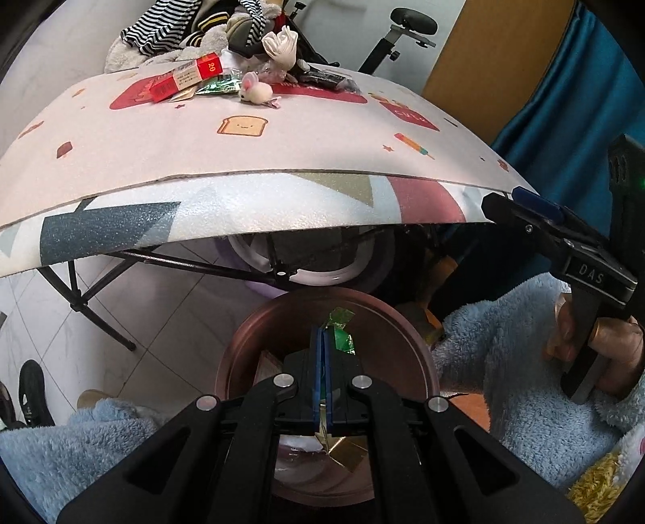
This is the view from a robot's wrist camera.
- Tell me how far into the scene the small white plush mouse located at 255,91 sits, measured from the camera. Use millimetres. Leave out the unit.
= 201
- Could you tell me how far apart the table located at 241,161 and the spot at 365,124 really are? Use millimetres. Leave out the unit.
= 167
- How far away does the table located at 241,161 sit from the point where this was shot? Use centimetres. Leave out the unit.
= 15.5
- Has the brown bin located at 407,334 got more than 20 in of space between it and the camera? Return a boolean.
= False
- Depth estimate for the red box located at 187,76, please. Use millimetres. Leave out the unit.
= 185
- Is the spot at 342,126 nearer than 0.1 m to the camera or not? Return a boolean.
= False
